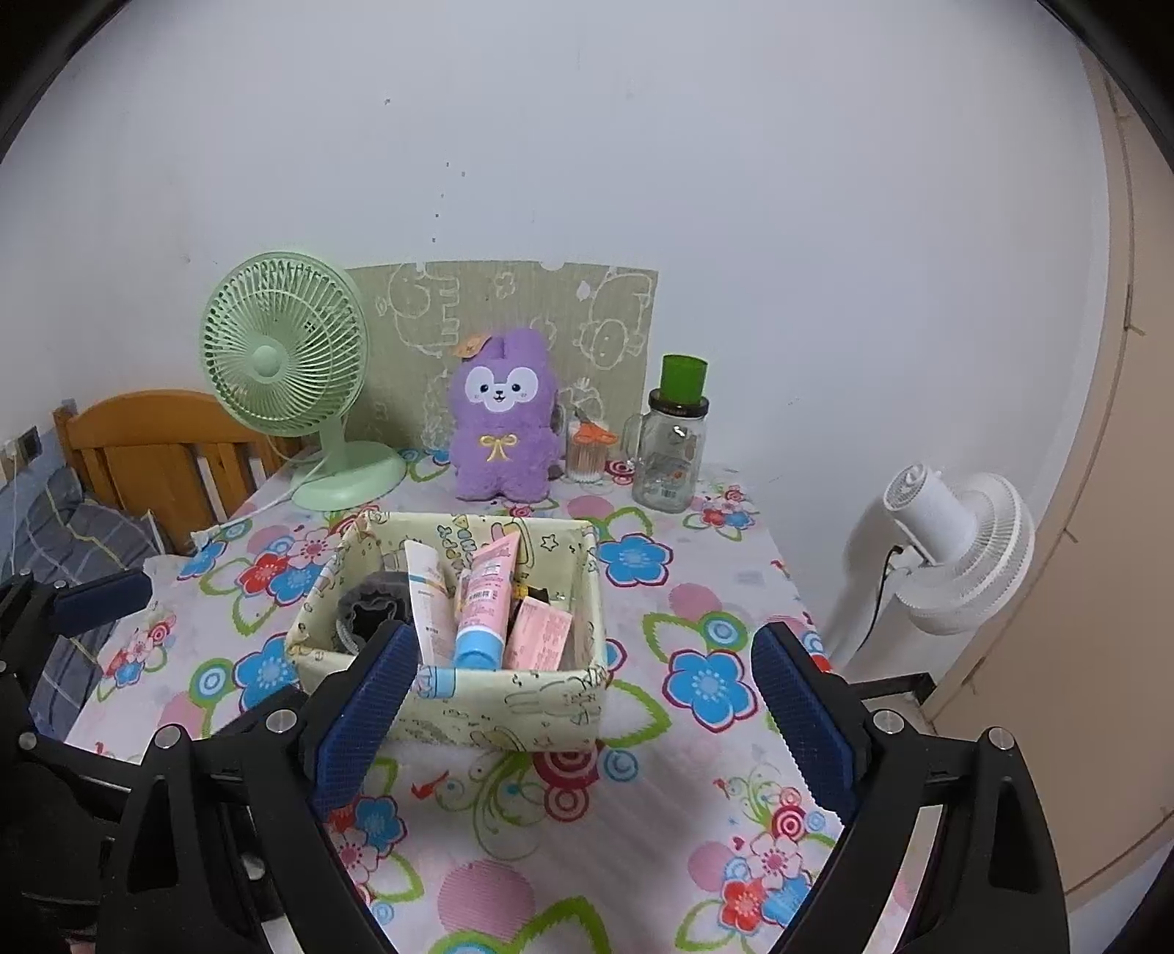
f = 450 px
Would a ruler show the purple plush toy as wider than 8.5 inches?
No.
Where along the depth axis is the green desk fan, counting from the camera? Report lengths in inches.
About 14.2 inches.
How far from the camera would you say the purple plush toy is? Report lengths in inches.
About 20.9 inches.
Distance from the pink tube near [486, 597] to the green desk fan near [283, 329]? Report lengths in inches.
About 13.7 inches.
